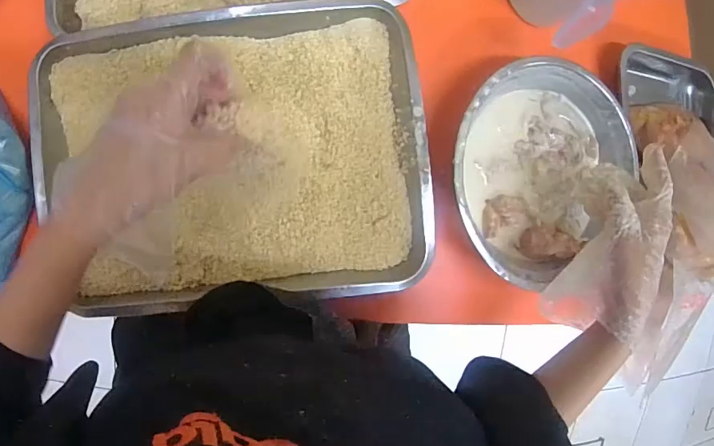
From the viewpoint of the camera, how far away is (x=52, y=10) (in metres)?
0.392

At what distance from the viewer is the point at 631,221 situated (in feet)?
1.248

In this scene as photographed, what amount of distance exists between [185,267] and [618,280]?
40.1 centimetres

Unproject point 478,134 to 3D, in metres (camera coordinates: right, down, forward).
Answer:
(0.131, -0.092, 0.507)

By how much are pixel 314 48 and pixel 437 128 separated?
0.173 m

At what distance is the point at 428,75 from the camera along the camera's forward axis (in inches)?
21.60

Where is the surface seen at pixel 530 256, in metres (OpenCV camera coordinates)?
(0.194, 0.037, 0.525)

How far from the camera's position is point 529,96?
0.507 m

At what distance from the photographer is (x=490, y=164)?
1.679 feet

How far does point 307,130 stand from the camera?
1.582ft

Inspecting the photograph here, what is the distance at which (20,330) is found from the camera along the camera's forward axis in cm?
26.3

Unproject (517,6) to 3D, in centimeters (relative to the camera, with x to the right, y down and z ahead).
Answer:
(19.6, -24.3, 51.0)

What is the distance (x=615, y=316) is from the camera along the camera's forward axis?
0.374 metres

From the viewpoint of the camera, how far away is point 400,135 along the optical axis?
0.485m
